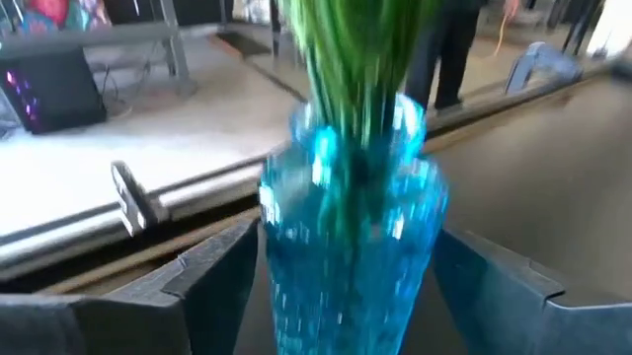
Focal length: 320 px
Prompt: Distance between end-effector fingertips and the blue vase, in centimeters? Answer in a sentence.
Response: That's about 2.7 cm.

